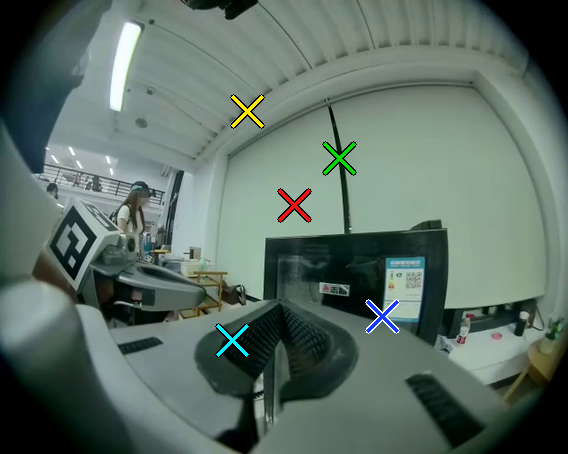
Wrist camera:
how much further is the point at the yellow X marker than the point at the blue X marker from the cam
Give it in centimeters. 124.8cm.
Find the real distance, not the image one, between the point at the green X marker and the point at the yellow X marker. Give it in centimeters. 144.6cm.
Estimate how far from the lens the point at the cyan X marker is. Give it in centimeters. 5.2cm.
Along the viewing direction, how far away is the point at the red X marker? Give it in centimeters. 117.1cm.
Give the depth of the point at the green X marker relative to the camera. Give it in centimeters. 98.5cm.
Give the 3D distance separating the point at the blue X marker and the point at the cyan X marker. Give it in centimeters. 24.5cm.
